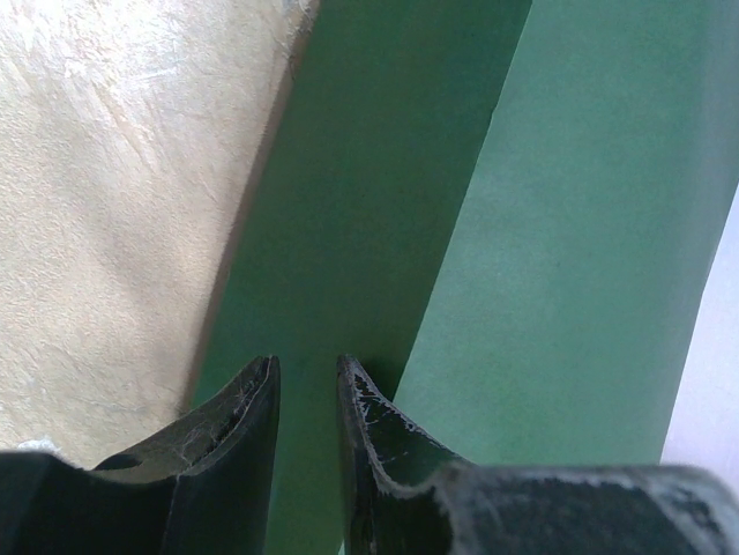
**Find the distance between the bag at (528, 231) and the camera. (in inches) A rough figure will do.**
6 in

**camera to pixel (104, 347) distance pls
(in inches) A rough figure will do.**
7 in

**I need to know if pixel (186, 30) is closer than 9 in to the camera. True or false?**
True

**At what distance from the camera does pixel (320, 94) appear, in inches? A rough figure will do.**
7 in

